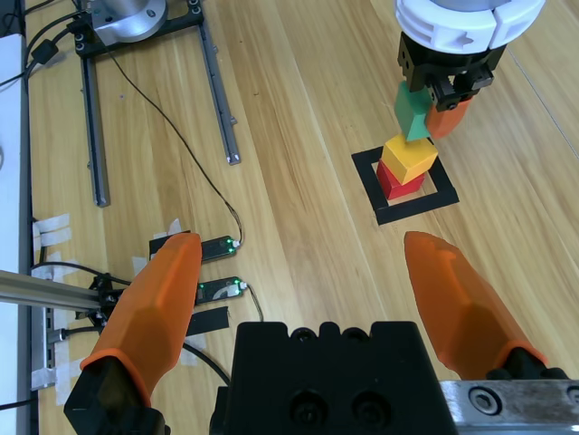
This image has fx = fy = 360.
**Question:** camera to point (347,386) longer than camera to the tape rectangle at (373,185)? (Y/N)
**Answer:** N

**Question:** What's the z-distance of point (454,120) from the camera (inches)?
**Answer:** Estimated at 12.0 inches.

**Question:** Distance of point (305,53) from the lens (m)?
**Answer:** It's roughly 0.523 meters from the lens.

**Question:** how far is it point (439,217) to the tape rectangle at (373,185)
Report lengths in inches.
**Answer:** 3.4 inches or so.

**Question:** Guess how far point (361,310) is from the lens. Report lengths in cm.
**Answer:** It's roughly 40.1 centimeters from the lens.

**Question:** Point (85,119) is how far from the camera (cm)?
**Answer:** It's roughly 51.7 centimeters from the lens.

